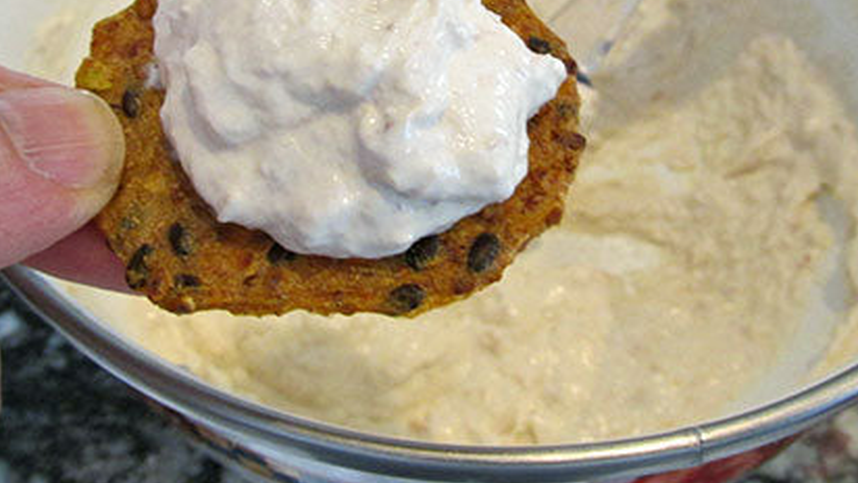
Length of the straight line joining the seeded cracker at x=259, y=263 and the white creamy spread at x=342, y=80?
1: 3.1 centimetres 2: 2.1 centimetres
2
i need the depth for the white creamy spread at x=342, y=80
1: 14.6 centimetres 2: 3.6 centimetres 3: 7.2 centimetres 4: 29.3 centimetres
1
